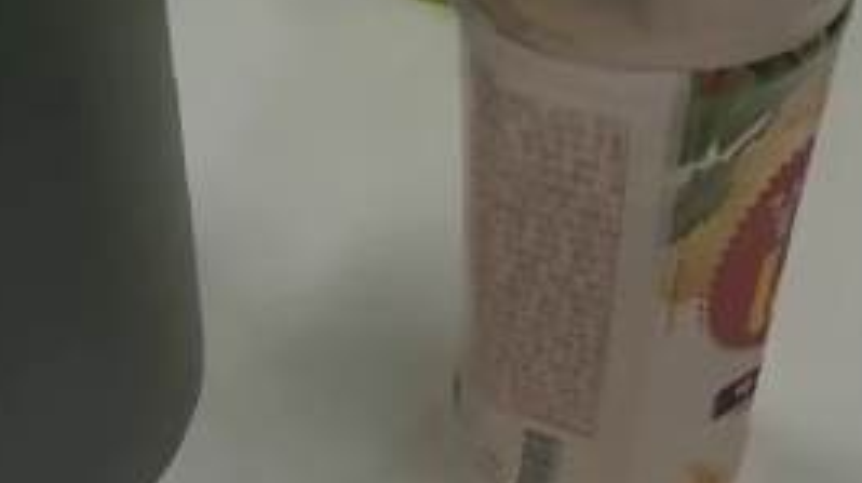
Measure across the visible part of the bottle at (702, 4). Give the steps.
True size ~ 6.1 cm
Opposite edges: (458, 4), (850, 4)
Size in pixels = 850 - 458 = 392 px
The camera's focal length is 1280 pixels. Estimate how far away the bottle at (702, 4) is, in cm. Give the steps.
Distance from the camera = focal length * true size / size in pixels = 1280 * 6.1 / 392 = 19.9 cm
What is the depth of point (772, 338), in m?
0.341
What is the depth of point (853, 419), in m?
0.321
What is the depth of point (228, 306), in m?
0.355
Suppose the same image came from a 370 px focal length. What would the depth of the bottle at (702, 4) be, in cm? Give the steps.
Distance from the camera = focal length * true size / size in pixels = 370 * 6.1 / 392 = 5.8 cm
